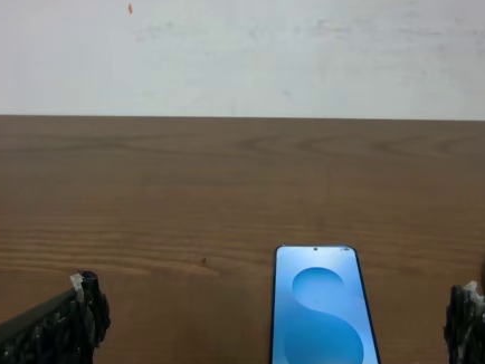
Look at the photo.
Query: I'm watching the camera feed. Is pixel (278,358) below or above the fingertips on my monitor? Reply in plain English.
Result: Pixel (278,358) appears below the fingertips in the photo.
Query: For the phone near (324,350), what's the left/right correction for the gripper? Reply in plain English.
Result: Laterally, the phone lies away from the gripper tips by 3.2 cm to the right.
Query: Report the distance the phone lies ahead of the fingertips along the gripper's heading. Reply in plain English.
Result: Along where the gripper points, the separation between its tips and the phone is 10.3 cm.
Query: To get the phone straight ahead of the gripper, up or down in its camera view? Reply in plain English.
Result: To point right at the phone, the image-frame shift for the gripper is down.
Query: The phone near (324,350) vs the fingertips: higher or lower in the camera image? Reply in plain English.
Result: The phone near (324,350) is lower in the camera image.
